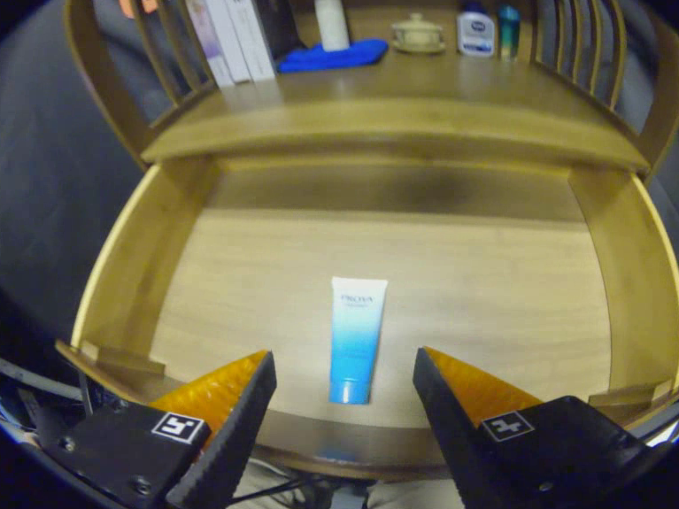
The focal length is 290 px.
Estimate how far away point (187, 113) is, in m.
0.299
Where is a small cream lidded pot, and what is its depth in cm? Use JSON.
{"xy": [419, 34], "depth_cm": 30.0}
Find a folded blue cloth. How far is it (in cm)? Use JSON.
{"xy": [337, 55], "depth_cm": 32.0}
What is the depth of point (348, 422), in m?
0.184
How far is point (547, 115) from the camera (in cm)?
20.2
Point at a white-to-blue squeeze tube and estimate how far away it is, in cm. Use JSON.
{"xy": [355, 338], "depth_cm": 21.6}
